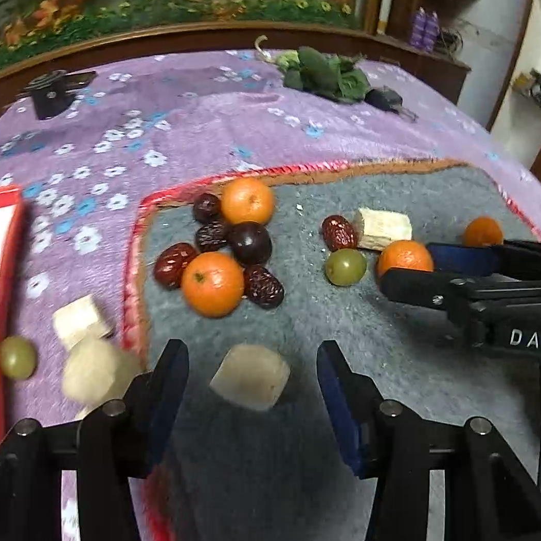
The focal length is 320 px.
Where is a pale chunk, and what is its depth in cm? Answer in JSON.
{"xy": [250, 380], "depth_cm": 13.1}
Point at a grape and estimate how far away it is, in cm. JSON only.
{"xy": [18, 357], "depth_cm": 13.7}
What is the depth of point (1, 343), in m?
0.136
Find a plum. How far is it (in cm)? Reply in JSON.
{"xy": [250, 242], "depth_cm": 18.7}
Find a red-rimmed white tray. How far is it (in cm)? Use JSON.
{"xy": [8, 246], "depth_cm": 17.3}
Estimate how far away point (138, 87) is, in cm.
42.1
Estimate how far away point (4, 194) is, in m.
0.209
